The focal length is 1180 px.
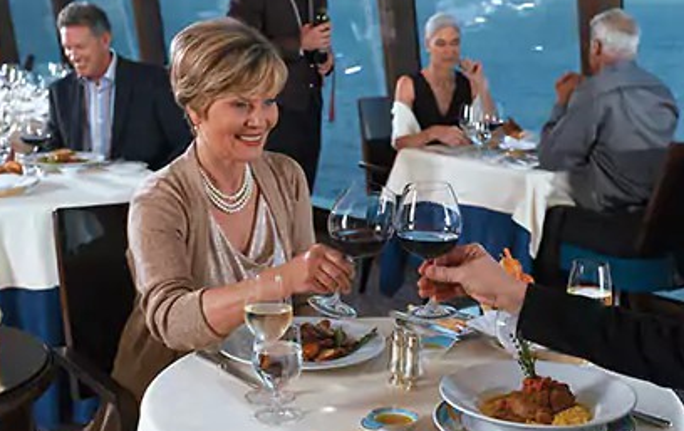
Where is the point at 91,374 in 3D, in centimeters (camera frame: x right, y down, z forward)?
(-56, 36, 267)

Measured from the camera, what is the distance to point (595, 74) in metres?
5.11

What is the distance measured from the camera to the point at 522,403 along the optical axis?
1.93 metres

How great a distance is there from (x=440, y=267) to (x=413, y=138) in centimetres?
367

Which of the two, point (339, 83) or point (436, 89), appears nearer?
point (436, 89)

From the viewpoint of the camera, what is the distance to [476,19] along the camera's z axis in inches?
316

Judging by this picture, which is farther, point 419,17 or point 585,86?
point 419,17

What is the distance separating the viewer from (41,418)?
4.26 meters

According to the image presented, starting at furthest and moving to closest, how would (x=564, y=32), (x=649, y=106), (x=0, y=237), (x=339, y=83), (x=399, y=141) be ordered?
(x=339, y=83) > (x=564, y=32) > (x=399, y=141) > (x=649, y=106) > (x=0, y=237)

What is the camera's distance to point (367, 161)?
6294mm

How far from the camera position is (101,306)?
9.80 ft

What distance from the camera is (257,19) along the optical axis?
637 centimetres

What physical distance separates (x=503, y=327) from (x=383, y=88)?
6.05m

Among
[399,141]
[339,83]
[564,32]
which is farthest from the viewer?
[339,83]

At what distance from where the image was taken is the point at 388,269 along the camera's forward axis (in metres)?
5.96

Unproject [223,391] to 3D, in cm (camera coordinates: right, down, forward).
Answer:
(-21, 32, 212)

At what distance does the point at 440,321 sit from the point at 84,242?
3.24 ft

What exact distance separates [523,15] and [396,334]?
584cm

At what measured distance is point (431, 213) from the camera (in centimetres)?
220

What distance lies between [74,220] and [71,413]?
152cm

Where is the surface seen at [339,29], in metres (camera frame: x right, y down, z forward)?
(-0.02, -1.38, 8.82)

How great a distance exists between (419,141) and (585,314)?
377 cm

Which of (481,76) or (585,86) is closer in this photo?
(585,86)
